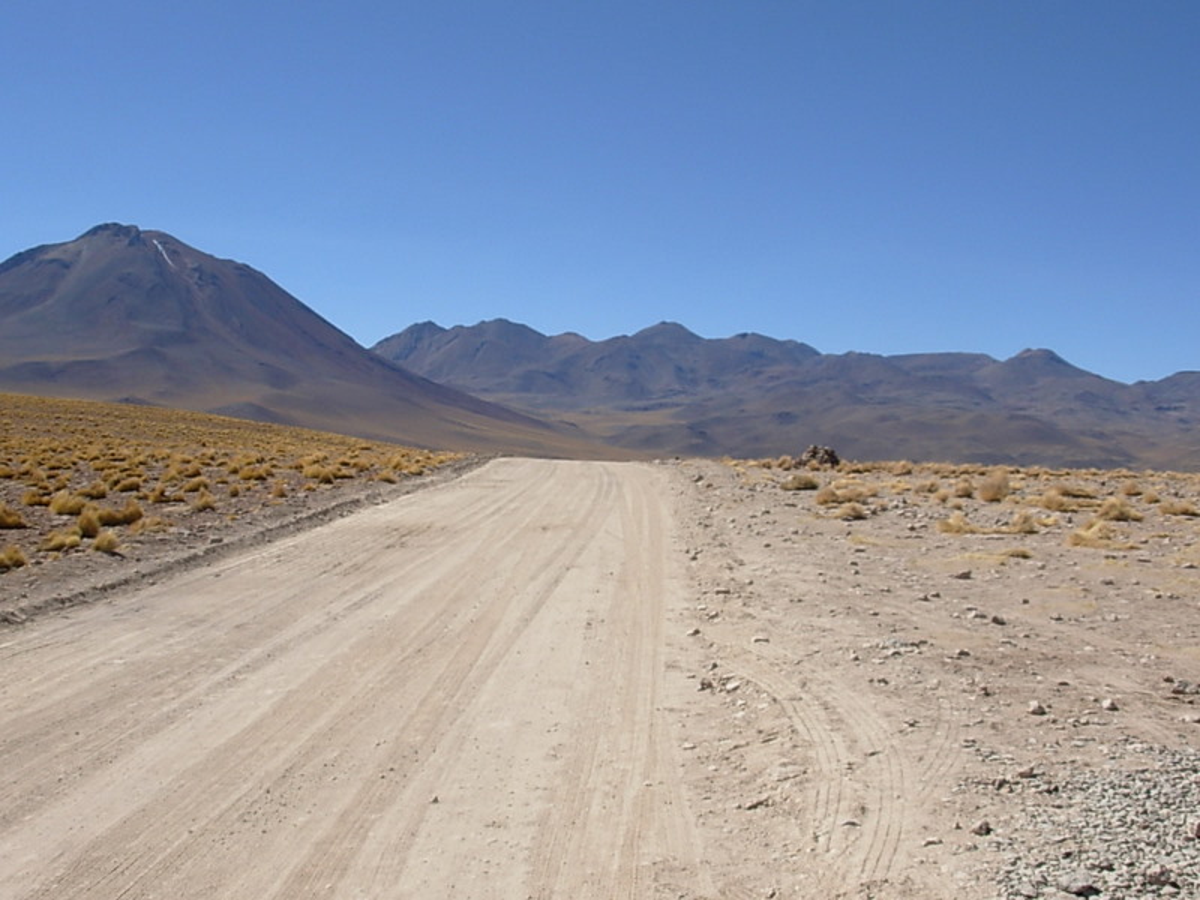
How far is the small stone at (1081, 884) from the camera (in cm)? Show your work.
Endpoints: (1059, 879), (1100, 891)
Actual size ≈ 19.1 cm
Size in pixels = sqrt((1100 - 1059)^2 + (891 - 879)^2) = 43 px
Focal length ≈ 1030 px
Distance from the camera = focal length * actual size / size in pixels = 1030 * 19.1 / 43 = 457.5 cm
